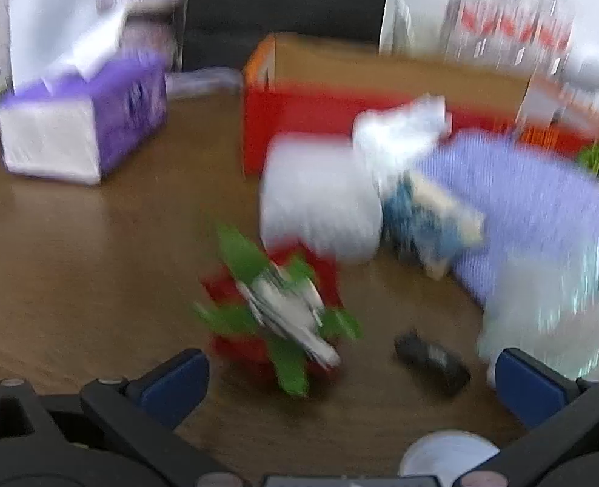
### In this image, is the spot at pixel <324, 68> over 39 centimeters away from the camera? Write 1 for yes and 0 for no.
1

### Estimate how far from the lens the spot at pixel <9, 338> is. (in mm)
180 millimeters.

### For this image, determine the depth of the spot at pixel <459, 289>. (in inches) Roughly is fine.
9 inches.

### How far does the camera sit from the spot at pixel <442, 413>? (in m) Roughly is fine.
0.17 meters.

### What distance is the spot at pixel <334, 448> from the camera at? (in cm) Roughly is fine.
15 centimeters.

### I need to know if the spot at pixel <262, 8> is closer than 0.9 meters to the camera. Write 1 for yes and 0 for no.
1

